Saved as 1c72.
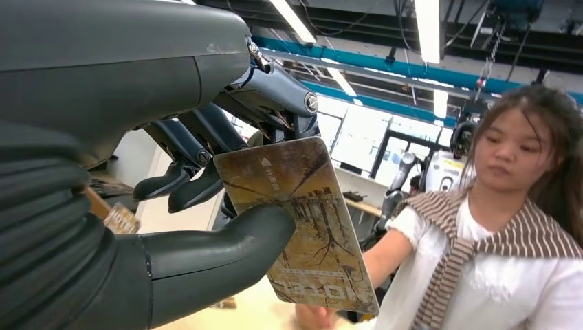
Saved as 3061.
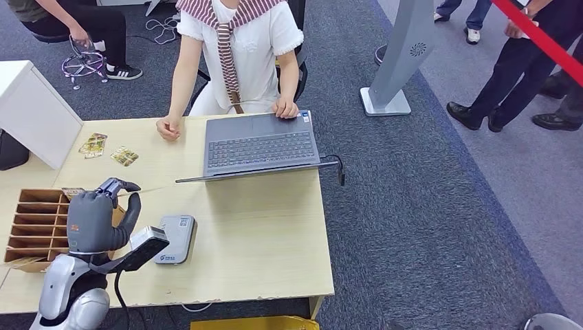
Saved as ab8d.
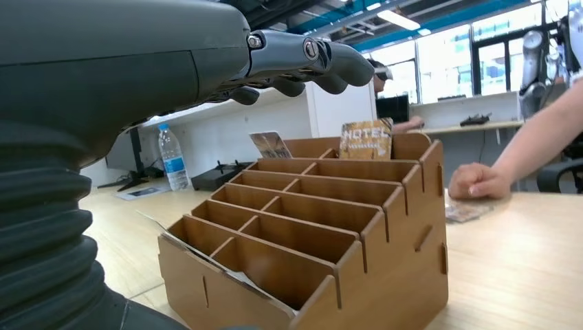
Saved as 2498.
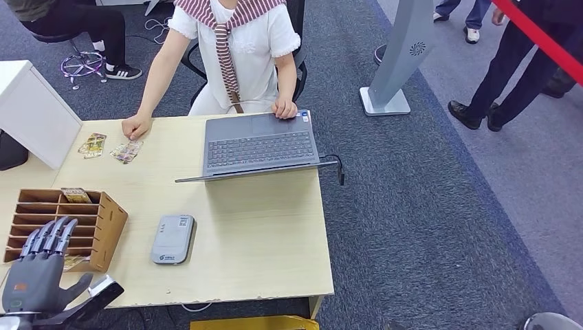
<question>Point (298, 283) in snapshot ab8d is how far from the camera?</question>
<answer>Approximately 0.16m.</answer>
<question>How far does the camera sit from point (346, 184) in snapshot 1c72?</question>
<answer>Approximately 2.77m.</answer>
